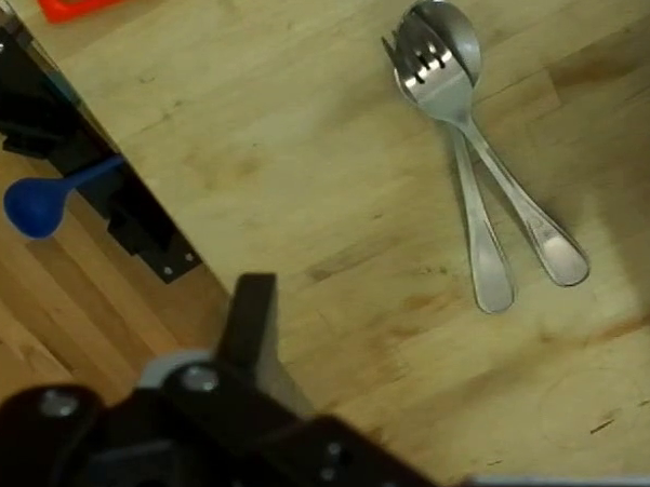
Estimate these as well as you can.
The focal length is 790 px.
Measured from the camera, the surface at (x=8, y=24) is 100.7 cm away.
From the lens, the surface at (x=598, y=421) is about 51.2 cm away.
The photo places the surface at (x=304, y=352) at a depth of 46.8 cm.
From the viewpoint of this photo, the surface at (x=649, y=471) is 53.9 cm away.
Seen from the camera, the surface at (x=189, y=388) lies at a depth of 11.3 cm.
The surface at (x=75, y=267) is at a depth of 147.8 cm.
